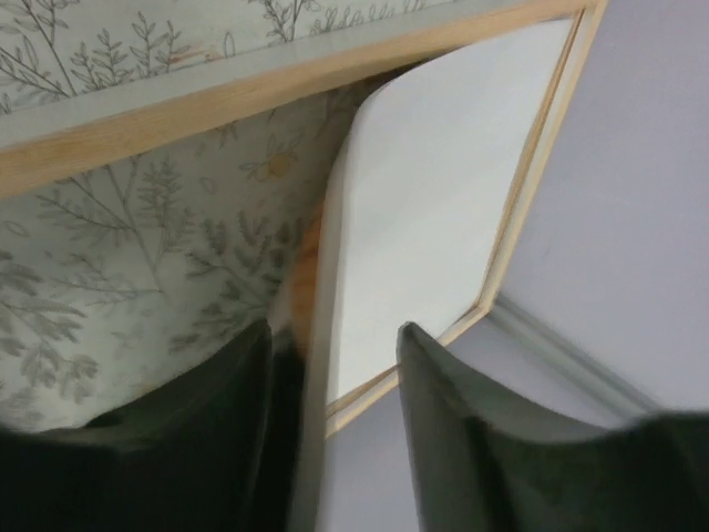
Compute the depth of point <596, 101> in camera coordinates.
Answer:
410 mm.
Find the distance between point <504, 285> and the camera.
Answer:
584 mm.
What's the z-distance of point <305, 195> from the camera?
Answer:
258 mm.
Is it more than 200 mm from the camera to point <17, 63>?
Answer:
No.
Need the farther of point <166, 217> and point <114, 432> from the camera.
Answer:
Point <166, 217>.
How far from the camera would you say point <84, 335> is?
Answer:
208 mm.
